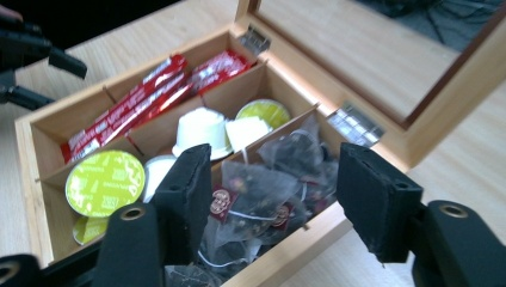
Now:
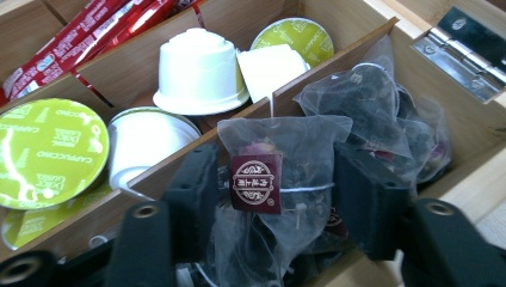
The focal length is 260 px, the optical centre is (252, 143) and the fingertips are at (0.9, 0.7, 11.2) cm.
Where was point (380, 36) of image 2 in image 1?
[309, 114]
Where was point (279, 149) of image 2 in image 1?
[245, 185]
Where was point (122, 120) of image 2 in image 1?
[152, 164]
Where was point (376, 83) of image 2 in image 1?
[306, 142]
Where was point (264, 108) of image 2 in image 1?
[240, 156]
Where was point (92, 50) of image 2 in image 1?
[133, 120]
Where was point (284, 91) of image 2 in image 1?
[252, 146]
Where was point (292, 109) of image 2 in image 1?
[257, 157]
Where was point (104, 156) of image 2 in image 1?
[142, 186]
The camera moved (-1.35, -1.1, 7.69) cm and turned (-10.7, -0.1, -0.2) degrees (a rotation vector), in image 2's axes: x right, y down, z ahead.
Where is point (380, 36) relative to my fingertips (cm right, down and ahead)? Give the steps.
Match in image 1: (309, 114)
Lens distortion: small
Corrected for the turn = (309, 114) rotated by (10.7, 0.1, 0.2) degrees = (312, 63)
Parallax in x = 312 - 380 = -68 px
Pixels from centre = 312 - 252 = 60 px
Depth = (focal length · move right - pixels from centre · move ahead) / parallax = (260 · (-1.35) - 60 · 7.69) / (-68) = (-351 - 461.4) / (-68) = -812.4 / (-68) = 11.9 cm
Right of the camera = (x - centre x) · depth / focal length = (380 - 252) · 11.9 / 260 = 5.9 cm
Down from the camera = (y - centre y) · depth / focal length = (36 - 143) · 11.9 / 260 = -4.9 cm
From the fingertips = (right, down, depth) - fingertips = (5.9, -4.9, 11.9) - (0.9, 0.7, 11.2) = (5.0, -5.6, 0.7) cm
Between the fingers? no
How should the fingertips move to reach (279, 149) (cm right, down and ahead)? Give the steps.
Match in image 1: (245, 185)
Lens distortion: small
Corrected for the turn = (245, 185) rotated by (10.7, 0.1, 0.2) degrees = (245, 136)
Parallax in x = 245 - 279 = -34 px
Pixels from centre = 245 - 252 = -7 px
Depth = (focal length · move right - pixels from centre · move ahead) / parallax = (260 · (-1.35) - (-7) · 7.69) / (-34) = (-351 - (-53.83)) / (-34) = -297.17 / (-34) = 8.7 cm
Right of the camera = (x - centre x) · depth / focal length = (279 - 252) · 8.7 / 260 = 0.9 cm
Down from the camera = (y - centre y) · depth / focal length = (149 - 143) · 8.7 / 260 = 0.2 cm
From the fingertips = (right, down, depth) - fingertips = (0.9, 0.2, 8.7) - (0.9, 0.7, 11.2) = (0.0, -0.5, -2.5) cm
Between the fingers? maybe
